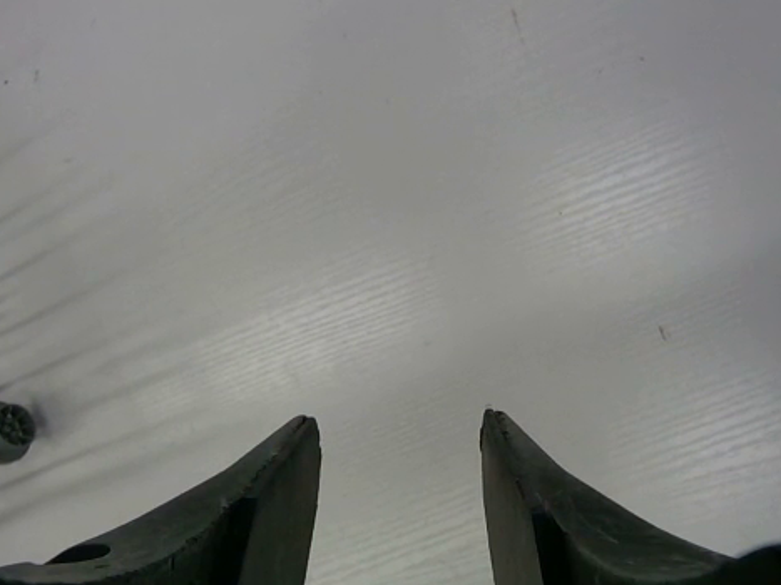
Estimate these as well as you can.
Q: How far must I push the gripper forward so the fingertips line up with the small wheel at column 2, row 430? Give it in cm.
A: 11.1 centimeters
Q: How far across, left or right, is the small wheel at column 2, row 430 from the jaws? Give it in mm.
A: left by 222 millimeters
